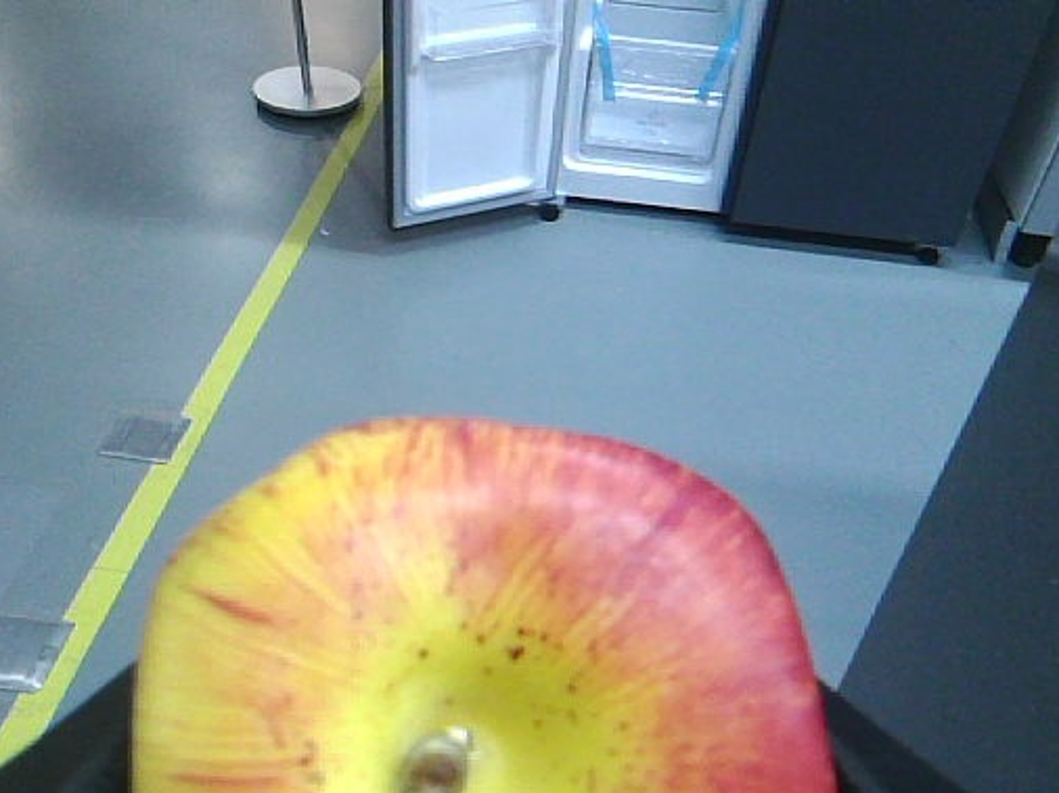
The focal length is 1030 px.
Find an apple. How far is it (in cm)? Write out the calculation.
Position in the image: (482, 737)
Opposite edges: (134, 711), (821, 711)
Size in the image = 821 - 134 = 687 px
True size ≈ 6.0 cm
Depth = focal length · true size / size in the image = 1030 · 6.0 / 687 = 9.0 cm
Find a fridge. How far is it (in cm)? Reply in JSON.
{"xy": [547, 103], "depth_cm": 211.4}
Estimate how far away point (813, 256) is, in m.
2.218
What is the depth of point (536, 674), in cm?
9.3
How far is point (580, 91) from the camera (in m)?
2.188
